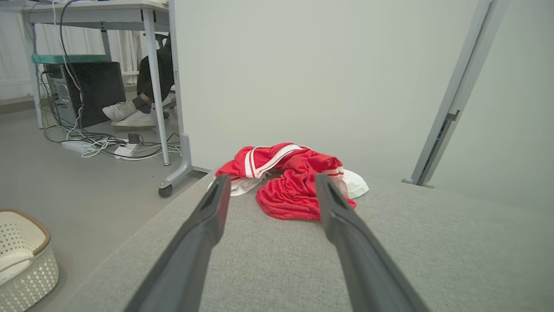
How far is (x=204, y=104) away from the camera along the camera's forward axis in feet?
2.868

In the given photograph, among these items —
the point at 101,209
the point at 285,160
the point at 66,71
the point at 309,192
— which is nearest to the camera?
the point at 309,192

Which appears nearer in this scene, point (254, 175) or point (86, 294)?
point (86, 294)

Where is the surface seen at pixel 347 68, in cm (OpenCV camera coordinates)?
(22.7, -31.8, 68.3)

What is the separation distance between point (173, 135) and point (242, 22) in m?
1.081

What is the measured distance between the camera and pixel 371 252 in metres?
0.064

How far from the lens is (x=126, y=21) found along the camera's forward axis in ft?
2.979

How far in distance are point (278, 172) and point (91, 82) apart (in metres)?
1.639

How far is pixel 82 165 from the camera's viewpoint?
1.092 meters

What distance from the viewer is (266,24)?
69.5 centimetres

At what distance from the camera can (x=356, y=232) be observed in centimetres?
7.1

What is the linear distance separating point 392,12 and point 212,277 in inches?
30.87

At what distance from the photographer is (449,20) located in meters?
0.562

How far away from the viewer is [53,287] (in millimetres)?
520

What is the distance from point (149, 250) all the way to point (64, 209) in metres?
0.859

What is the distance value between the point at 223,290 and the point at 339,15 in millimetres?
760

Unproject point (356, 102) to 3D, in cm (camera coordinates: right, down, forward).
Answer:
(27.0, -21.6, 71.7)

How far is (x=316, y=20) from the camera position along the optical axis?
652 mm

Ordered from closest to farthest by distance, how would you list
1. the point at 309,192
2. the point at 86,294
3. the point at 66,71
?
the point at 86,294 → the point at 309,192 → the point at 66,71

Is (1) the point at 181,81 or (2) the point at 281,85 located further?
(1) the point at 181,81

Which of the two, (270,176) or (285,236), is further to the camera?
(270,176)

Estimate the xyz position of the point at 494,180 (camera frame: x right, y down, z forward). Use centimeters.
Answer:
(73.4, 4.4, 68.4)

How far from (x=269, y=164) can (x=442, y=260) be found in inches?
10.82
